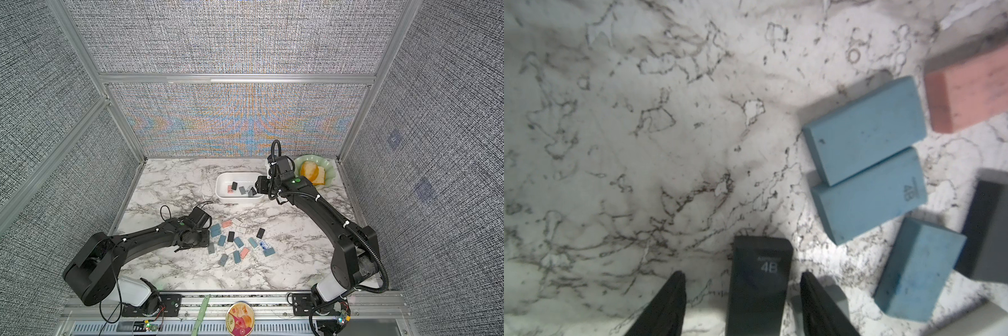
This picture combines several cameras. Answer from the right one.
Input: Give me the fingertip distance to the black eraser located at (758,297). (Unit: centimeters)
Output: 1.1 cm
